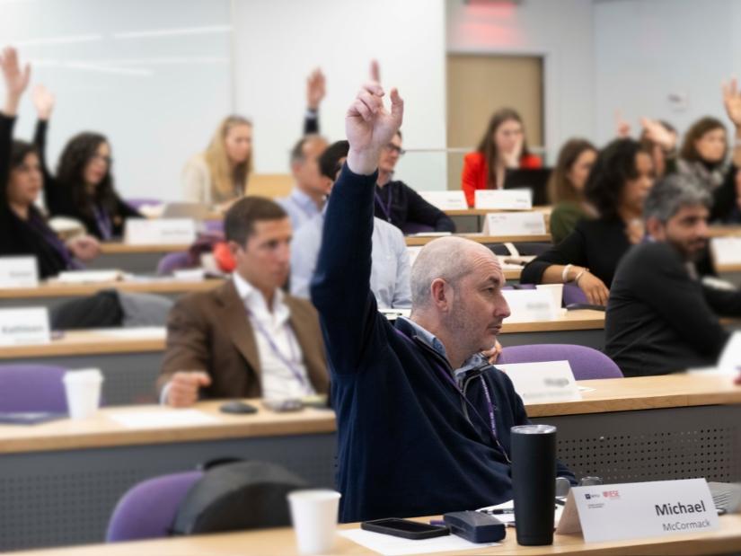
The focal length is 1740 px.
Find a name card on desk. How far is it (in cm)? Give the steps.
Pixel: (639, 509)
Edges: (561, 516), (714, 504)
Apparent size = sqrt((714 - 561)**2 + (516 - 504)**2) = 153 px
Real size ~ 24.6 cm
Distance = focal length * real size / apparent size = 1740 * 24.6 / 153 = 279.8 cm
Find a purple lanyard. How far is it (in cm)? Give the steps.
Pixel: (466, 399)
Edges: (397, 329), (510, 462)
Apparent size = sqrt((510 - 397)**2 + (462 - 329)**2) = 175 px
Real size ~ 32.0 cm
Distance = focal length * real size / apparent size = 1740 * 32.0 / 175 = 318.2 cm
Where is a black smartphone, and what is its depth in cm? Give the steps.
Pixel: (405, 528)
Edges: (360, 524), (449, 533)
Apparent size = sqrt((449 - 360)**2 + (533 - 524)**2) = 89 px
Real size ~ 14.2 cm
Distance = focal length * real size / apparent size = 1740 * 14.2 / 89 = 277.6 cm
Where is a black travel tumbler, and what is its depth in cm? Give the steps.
Pixel: (533, 482)
Edges: (533, 425), (534, 545)
Apparent size = sqrt((534 - 533)**2 + (545 - 425)**2) = 120 px
Real size ~ 18.8 cm
Distance = focal length * real size / apparent size = 1740 * 18.8 / 120 = 272.6 cm
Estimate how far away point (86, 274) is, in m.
2.053
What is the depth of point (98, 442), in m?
2.006
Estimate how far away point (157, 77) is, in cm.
204.2
